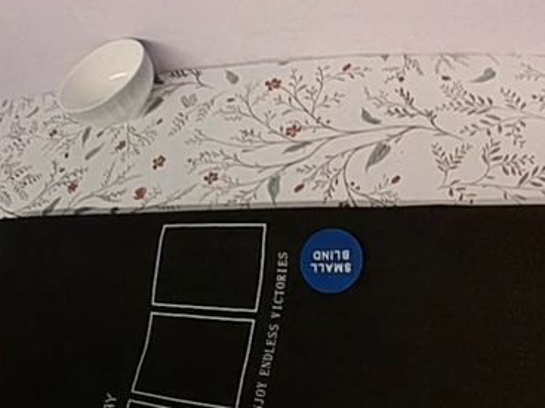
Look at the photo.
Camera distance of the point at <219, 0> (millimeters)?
485 millimeters
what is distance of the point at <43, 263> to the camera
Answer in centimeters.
48 centimeters
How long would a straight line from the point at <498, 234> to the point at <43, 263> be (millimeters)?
423 millimeters
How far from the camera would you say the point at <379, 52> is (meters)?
0.49 meters
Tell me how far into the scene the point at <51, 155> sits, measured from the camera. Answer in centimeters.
60 centimeters
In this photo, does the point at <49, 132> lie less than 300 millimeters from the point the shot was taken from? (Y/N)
N
